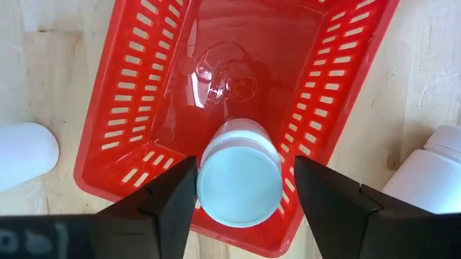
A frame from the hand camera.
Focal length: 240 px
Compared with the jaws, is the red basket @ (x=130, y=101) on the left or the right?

Left.

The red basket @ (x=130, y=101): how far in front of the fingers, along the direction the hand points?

1.3in.

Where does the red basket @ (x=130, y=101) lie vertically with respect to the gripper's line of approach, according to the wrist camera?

Up: 0.9in.

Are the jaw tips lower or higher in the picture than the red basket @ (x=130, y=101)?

Lower.

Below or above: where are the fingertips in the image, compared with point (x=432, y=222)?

Above.

